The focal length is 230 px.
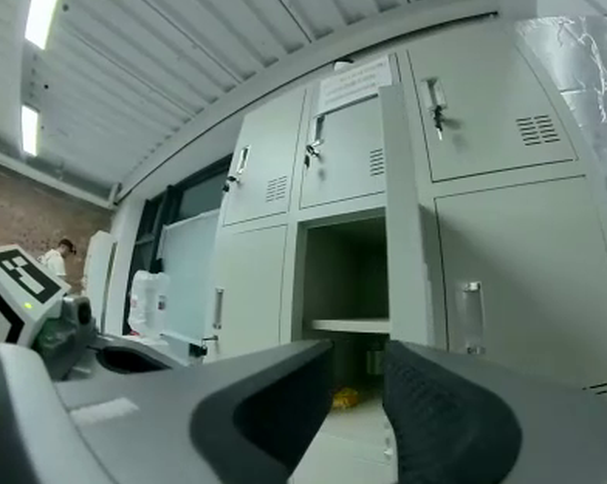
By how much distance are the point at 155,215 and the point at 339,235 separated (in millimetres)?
3673

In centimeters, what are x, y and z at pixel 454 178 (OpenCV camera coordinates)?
(24.7, -10.6, 32.7)

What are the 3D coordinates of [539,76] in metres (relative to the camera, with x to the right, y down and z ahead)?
(0.439, -0.327, 0.243)

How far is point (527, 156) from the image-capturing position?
0.253 metres

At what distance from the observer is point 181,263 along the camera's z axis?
8.015 ft

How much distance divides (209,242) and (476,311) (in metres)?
2.207

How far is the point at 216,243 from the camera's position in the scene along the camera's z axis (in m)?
0.692

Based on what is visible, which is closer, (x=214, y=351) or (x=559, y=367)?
(x=559, y=367)

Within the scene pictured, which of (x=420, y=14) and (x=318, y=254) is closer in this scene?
(x=318, y=254)

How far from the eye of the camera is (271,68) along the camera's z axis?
155.6 cm

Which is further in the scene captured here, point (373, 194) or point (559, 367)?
point (373, 194)

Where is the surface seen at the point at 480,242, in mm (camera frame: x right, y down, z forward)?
(259, 3, 282)

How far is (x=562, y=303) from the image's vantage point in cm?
19.1

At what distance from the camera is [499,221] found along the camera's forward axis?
0.269 metres

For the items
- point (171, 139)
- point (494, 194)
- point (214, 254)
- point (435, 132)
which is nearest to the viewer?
point (494, 194)

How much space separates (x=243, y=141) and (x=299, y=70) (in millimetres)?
1063

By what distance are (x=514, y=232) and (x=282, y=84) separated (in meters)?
1.747

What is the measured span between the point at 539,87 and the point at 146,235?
403.0 centimetres

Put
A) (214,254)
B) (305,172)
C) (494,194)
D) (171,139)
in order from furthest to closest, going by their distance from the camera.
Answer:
(171,139), (214,254), (305,172), (494,194)

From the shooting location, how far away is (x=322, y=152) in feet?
1.711

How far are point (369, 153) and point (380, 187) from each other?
0.285 feet

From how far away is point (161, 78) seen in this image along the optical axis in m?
1.698

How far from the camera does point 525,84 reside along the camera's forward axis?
0.858 ft
